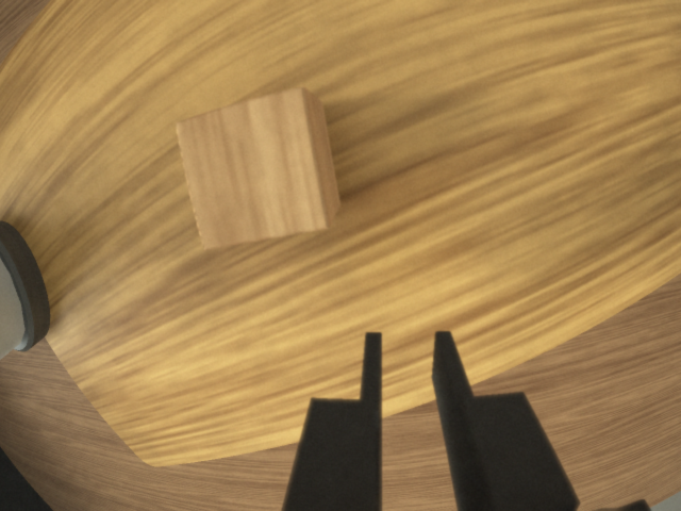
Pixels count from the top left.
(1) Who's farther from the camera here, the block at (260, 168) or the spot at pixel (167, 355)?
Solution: spot at pixel (167, 355)
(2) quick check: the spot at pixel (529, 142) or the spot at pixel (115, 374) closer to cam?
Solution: spot at pixel (529, 142)
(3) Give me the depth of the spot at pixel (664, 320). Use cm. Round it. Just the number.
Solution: 14
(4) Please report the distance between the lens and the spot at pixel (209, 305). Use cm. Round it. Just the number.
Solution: 16
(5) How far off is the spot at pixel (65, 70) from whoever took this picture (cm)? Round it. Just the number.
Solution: 13
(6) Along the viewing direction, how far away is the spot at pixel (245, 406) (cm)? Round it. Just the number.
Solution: 18
